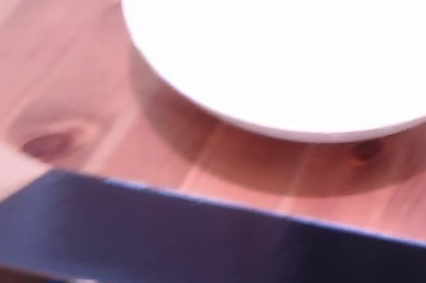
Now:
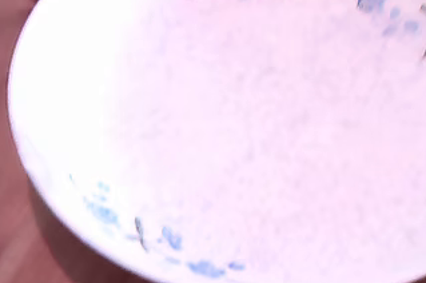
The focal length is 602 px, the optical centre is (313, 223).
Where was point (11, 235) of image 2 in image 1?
[120, 112]
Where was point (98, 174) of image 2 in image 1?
[185, 63]
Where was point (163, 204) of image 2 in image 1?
[232, 87]
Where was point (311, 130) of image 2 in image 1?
[343, 39]
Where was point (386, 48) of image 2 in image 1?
out of view
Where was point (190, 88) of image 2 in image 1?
[249, 11]
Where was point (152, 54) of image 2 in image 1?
out of view
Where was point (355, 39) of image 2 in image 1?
out of view
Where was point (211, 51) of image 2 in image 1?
out of view
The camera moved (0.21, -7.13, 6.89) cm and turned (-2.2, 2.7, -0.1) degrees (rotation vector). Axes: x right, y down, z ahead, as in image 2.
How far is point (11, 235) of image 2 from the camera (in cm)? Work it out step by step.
Match in image 1: (120, 112)
Lens distortion: small
Corrected for the turn = (120, 112) rotated by (2.2, -2.7, 0.1) degrees = (87, 85)
Disparity in y = 85 - 235 = -150 px
Pixels from centre = 85 - 223 = -138 px
Depth = (focal length * move down - pixels from centre * move ahead) / disparity = (602 * (-7.13) - (-138) * 6.89) / (-150) = (-4292.26 - (-950.82)) / (-150) = -3341.44 / (-150) = 22.3 cm
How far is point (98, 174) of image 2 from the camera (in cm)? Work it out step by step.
Match in image 1: (185, 63)
Lens distortion: small
Corrected for the turn = (185, 63) rotated by (2.2, -2.7, 0.1) degrees = (154, 36)
Disparity in y = 36 - 174 = -138 px
Pixels from centre = 36 - 223 = -187 px
Depth = (focal length * move down - pixels from centre * move ahead) / disparity = (602 * (-7.13) - (-187) * 6.89) / (-138) = (-4292.26 - (-1288.43)) / (-138) = -3003.83 / (-138) = 21.8 cm
